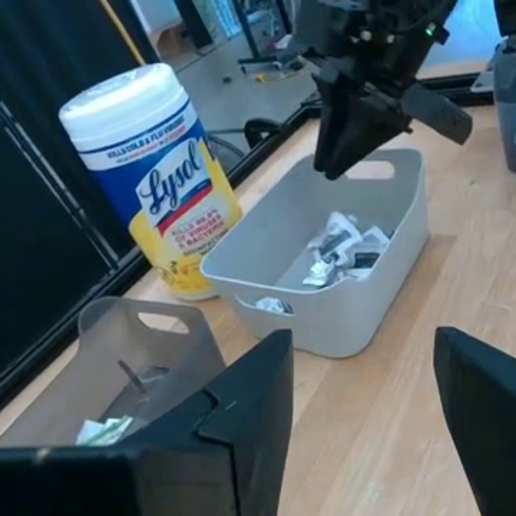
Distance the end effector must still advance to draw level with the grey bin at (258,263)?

~31.6 cm

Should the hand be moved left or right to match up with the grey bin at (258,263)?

Left

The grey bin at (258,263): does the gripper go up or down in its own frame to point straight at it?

Down

